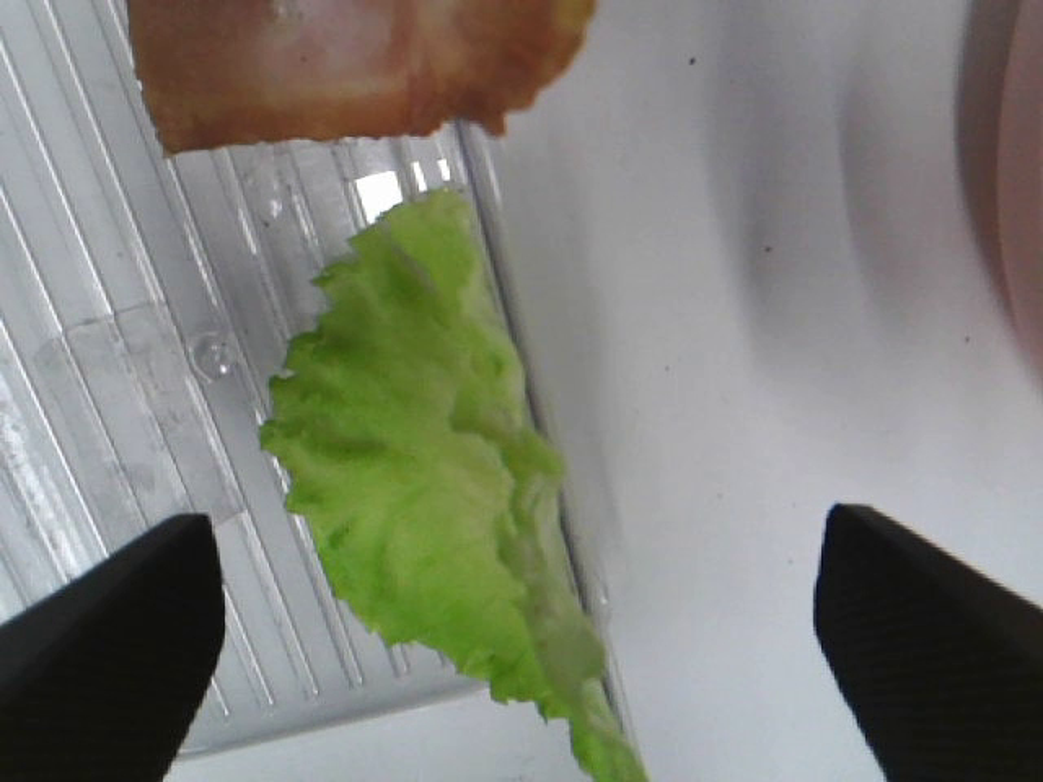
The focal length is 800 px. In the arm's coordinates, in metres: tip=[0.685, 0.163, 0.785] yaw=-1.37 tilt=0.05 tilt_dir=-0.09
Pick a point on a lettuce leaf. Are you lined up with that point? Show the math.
Lettuce leaf: at (434, 491)
Where the gripper would land: (510, 424)
Error right in the picture ≈ -0.015 m
Error up in the picture ≈ -0.010 m
Picture right, in the arm's axes = (cos(yaw), sin(yaw)) = (cos(-1.37), sin(-1.37)) = (0.199, -0.980)
Picture up, in the arm's axes = (-sin(yaw), cos(yaw)) = (0.980, 0.199)
Move = error right * picture right + error up * picture up = -0.015 * (0.199, -0.980) + (-0.010) * (0.980, 0.199) = (-0.013, 0.013) m
New position = tip + move = (0.685, 0.163) + (-0.013, 0.013) = (0.672, 0.176) m
Length of the move = sqrt((-0.013)^2 + 0.013^2) = 0.018 m
Lined up (within 0.02 m)? 0.018 < 0.02, so yes
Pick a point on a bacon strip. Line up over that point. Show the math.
Bacon strip: at (343, 64)
Where the gripper would land: (510, 424)
Error right in the picture ≈ -0.030 m
Error up in the picture ≈ 0.071 m
Picture right, in the arm's axes = (cos(yaw), sin(yaw)) = (cos(-1.37), sin(-1.37)) = (0.199, -0.980)
Picture up, in the arm's axes = (-sin(yaw), cos(yaw)) = (0.980, 0.199)
Move = error right * picture right + error up * picture up = -0.030 * (0.199, -0.980) + 0.071 * (0.980, 0.199) = (0.064, 0.044) m
New position = tip + move = (0.685, 0.163) + (0.064, 0.044) = (0.749, 0.207) m
Length of the move = sqrt(0.064^2 + 0.044^2) = 0.078 m
Already lined up (within 0.02 m)? 0.078 >= 0.02, so no
